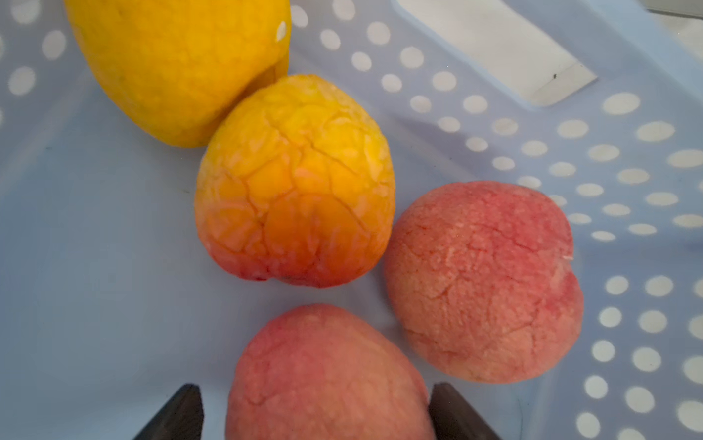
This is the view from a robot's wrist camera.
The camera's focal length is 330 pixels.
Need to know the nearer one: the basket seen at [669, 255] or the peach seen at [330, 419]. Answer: The peach.
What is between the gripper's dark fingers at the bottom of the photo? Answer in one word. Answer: Peach
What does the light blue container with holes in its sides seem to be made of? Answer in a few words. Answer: Molded plastic
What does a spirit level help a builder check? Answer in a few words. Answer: Whether a surface is level
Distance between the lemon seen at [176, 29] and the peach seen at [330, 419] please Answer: 0.092 m.
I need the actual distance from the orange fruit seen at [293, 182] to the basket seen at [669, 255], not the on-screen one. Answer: 0.160 m.
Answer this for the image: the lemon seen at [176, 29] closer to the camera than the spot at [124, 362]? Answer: Yes.
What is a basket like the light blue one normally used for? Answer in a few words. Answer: Holding and carrying things
